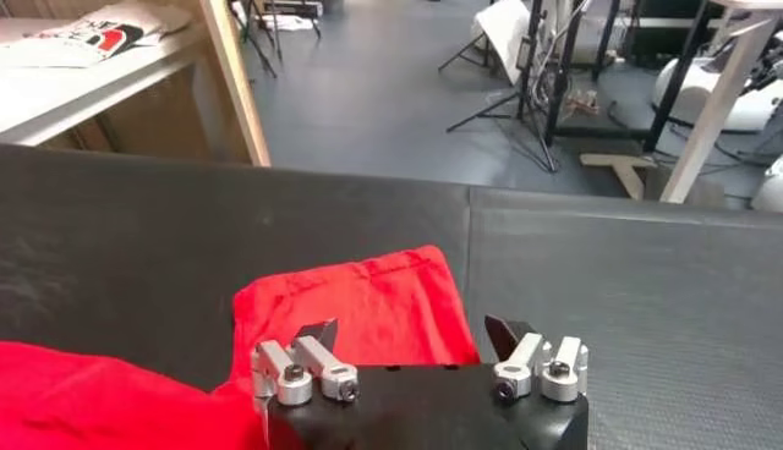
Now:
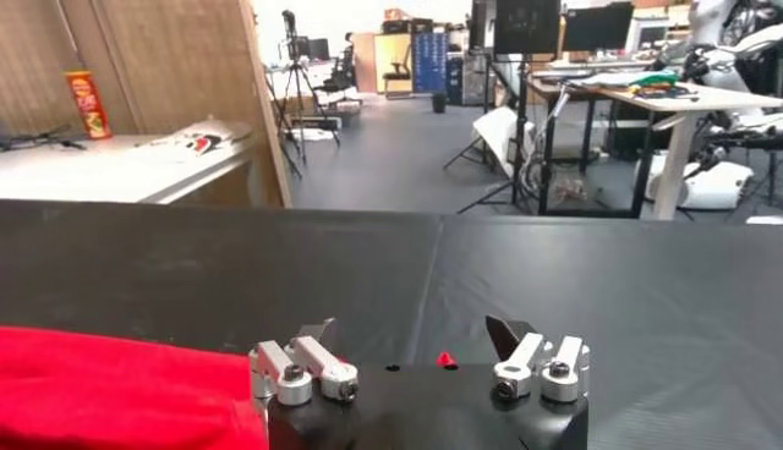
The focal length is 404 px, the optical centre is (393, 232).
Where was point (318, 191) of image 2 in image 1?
[296, 94]
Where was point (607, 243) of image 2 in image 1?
[769, 274]
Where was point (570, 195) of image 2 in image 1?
[581, 108]
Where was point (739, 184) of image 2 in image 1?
[775, 102]
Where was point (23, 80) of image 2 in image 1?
out of view
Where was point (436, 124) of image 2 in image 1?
[431, 14]
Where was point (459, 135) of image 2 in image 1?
[457, 28]
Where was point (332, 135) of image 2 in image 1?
[311, 24]
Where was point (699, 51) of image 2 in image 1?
out of view
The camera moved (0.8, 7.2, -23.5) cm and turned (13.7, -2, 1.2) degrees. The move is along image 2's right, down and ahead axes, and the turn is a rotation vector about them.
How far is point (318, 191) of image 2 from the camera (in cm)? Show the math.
Same point in image 1: (296, 94)
Lens distortion: small
Corrected for the turn = (296, 94) rotated by (-13.7, 2, -1.2) degrees = (314, 198)
Shift in y = 198 - 191 = 7 px, too small to triangulate
Depth: about 315.5 cm
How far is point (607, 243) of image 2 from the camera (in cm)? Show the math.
Same point in image 1: (769, 274)
Lens distortion: small
Corrected for the turn = (769, 274) rotated by (-13.7, 2, -1.2) degrees = (820, 371)
Shift in x = 820 - 607 = 213 px
Pixels from centre = 820 - 393 = 427 px
Depth = (focal length * move right - pixels from centre * move ahead) / shift = (404 * 0.8 - 427 * (-23.5)) / 213 = (323.2 - (-10034.5)) / 213 = 10357.7 / 213 = 48.6 cm
